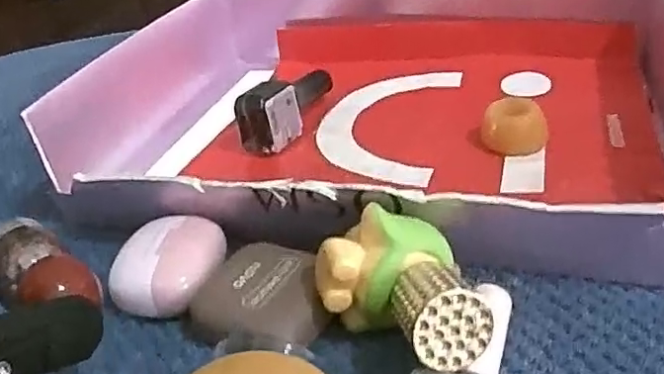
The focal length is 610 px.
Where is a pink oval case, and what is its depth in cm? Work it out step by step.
Position in the image: (163, 262)
Edge pixels: (127, 313), (199, 217)
Apparent size = sqrt((199 - 127)**2 + (313 - 217)**2) = 120 px
True size ~ 5.1 cm
Distance = focal length * true size / apparent size = 610 * 5.1 / 120 = 25.9 cm
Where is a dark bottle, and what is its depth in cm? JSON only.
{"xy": [281, 110], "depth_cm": 33.0}
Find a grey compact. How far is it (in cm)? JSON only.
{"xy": [262, 303], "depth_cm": 21.6}
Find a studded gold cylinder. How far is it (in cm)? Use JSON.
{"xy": [449, 327], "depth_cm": 16.9}
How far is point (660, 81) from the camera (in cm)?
28.2
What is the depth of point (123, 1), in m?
1.290
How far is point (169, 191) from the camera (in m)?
0.260
